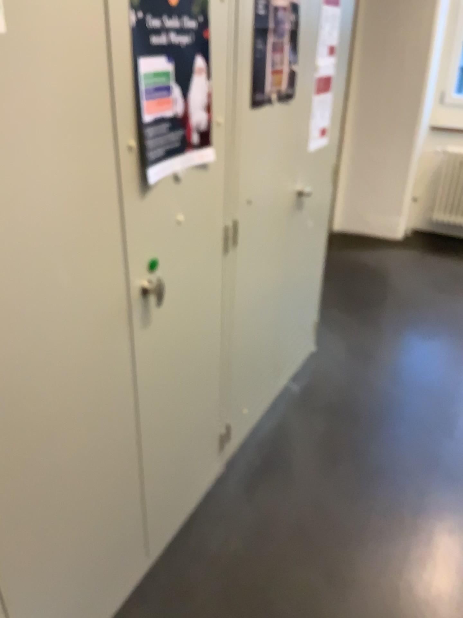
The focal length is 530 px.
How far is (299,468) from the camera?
2.05 meters

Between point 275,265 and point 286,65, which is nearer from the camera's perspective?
point 286,65

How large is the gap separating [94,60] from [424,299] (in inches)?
117

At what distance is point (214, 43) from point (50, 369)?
87 centimetres

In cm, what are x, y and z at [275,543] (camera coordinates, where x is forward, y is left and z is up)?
(174, -15, -79)

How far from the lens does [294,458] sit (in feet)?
6.86

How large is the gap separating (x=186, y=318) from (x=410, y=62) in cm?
329

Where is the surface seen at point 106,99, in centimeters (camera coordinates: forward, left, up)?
(100, 24, 39)

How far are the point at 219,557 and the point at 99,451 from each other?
69 centimetres

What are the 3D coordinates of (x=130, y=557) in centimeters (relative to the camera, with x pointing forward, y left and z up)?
(153, 29, -74)

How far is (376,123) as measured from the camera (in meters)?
4.11

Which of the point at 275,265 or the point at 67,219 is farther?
the point at 275,265

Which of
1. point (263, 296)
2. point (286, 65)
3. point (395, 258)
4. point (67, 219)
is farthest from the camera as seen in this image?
point (395, 258)

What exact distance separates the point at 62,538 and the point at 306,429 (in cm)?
126

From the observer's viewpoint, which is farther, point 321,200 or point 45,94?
point 321,200

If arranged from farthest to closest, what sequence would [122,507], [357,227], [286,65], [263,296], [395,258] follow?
[357,227]
[395,258]
[263,296]
[286,65]
[122,507]

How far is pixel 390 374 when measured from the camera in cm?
266

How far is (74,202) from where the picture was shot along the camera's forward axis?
0.99 meters

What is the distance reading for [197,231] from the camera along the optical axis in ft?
4.72

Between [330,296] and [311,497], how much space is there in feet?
5.50

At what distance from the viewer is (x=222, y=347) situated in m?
1.78

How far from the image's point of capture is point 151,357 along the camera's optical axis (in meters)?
1.42

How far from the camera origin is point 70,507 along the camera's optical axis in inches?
47.2
